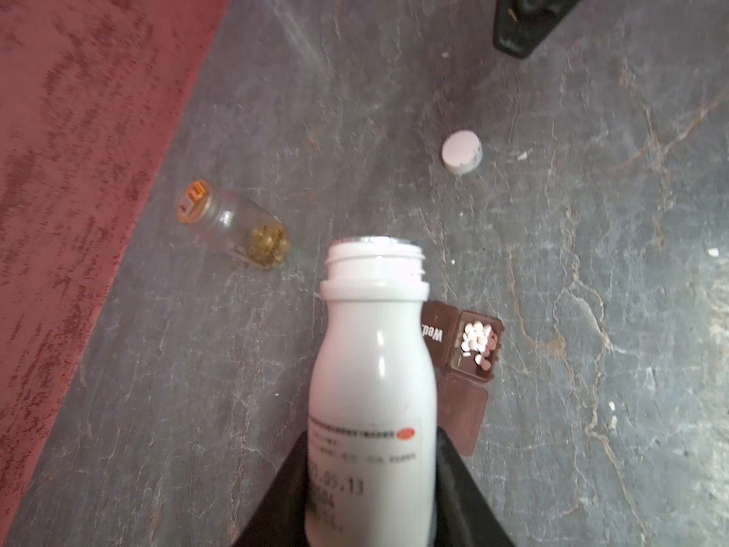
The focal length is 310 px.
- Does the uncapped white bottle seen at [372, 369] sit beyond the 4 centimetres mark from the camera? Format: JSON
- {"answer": true}
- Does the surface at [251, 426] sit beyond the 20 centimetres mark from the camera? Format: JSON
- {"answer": true}
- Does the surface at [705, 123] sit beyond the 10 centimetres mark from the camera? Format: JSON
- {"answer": true}
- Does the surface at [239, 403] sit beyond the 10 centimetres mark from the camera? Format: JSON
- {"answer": true}
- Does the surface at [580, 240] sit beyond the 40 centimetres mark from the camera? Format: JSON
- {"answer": false}
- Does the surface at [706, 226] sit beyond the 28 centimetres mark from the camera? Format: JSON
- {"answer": false}
